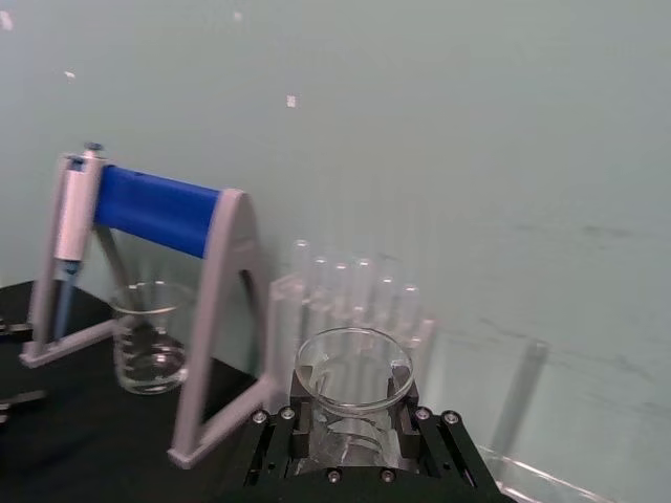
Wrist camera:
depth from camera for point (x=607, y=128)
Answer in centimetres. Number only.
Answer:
29.9
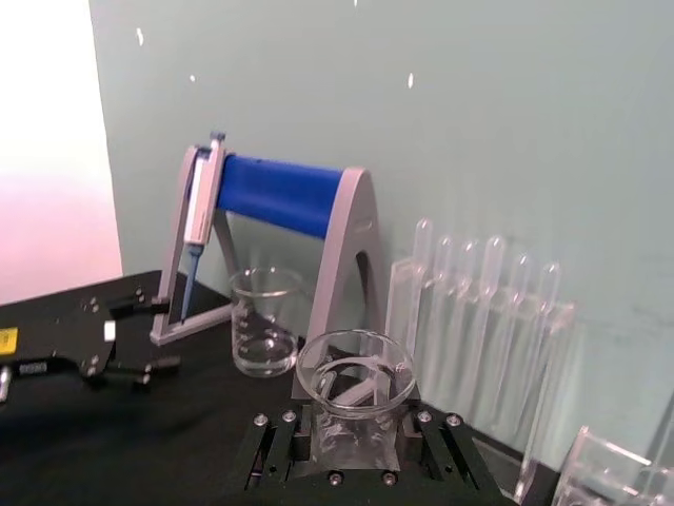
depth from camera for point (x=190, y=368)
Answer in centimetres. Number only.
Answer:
53.7
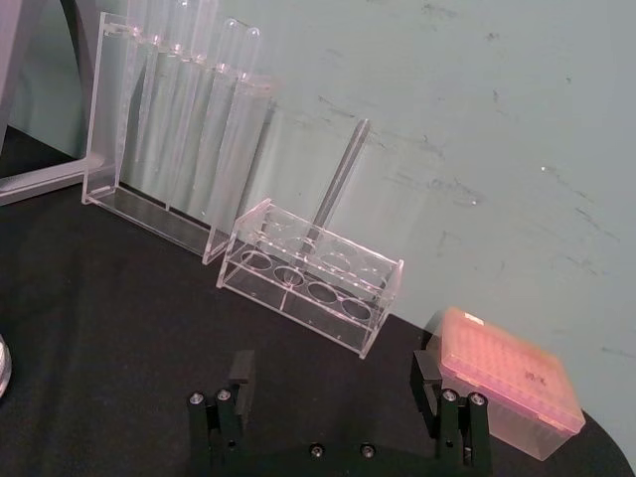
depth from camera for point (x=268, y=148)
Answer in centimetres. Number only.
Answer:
41.4
